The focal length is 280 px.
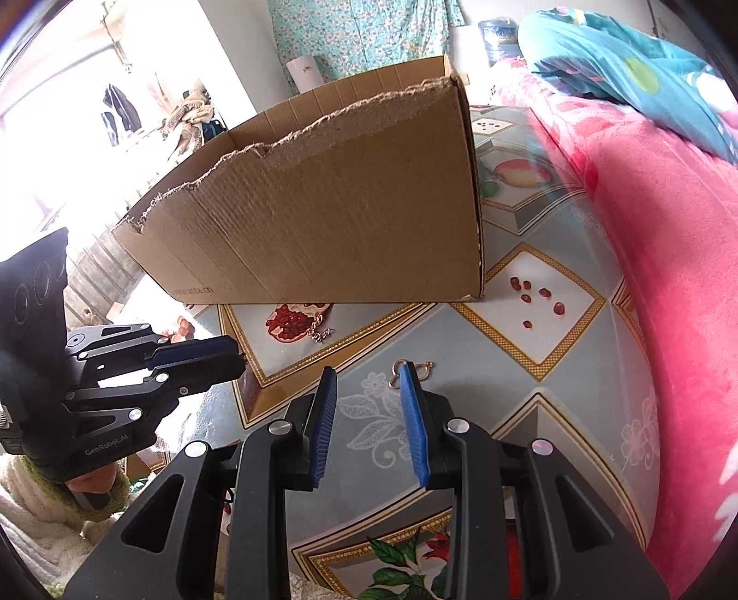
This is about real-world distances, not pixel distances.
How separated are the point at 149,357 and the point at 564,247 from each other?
0.871ft

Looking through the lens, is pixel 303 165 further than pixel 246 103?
No

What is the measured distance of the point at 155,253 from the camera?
188 millimetres

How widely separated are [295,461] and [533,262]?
0.160 metres

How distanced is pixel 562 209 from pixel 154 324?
414 mm

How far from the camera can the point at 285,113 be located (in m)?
0.277

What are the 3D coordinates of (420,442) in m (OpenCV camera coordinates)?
(0.016, 0.040, 0.074)

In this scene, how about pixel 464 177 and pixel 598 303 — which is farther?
pixel 598 303

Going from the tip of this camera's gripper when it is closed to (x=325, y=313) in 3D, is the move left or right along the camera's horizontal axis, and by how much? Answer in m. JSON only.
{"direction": "left", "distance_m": 0.027}

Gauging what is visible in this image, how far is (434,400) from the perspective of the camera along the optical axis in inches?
3.73

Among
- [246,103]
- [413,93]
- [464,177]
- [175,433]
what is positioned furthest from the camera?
[246,103]

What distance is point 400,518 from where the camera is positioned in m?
0.093

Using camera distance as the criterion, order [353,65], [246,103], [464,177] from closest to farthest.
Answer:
[464,177], [246,103], [353,65]

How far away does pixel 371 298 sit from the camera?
0.169 meters

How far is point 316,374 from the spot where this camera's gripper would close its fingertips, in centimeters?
3.9

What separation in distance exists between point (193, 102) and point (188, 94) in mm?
423

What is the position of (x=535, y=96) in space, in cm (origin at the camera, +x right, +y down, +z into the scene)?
(28.2, -34.6, 31.1)

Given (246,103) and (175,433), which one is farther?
(246,103)

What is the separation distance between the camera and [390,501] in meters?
0.100

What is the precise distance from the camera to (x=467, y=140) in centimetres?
8.1

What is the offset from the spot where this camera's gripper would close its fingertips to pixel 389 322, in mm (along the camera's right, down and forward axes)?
(12, -27, 31)

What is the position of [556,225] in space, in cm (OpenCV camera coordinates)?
(13.3, -5.5, 15.9)

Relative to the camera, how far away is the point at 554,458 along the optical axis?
0.057 meters

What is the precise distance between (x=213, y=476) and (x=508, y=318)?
0.144 metres

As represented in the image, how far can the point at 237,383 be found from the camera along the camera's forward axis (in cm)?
16.9

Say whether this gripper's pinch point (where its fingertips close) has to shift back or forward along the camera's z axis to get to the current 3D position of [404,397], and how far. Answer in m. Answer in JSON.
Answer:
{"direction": "back", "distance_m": 0.022}

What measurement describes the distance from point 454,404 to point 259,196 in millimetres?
132
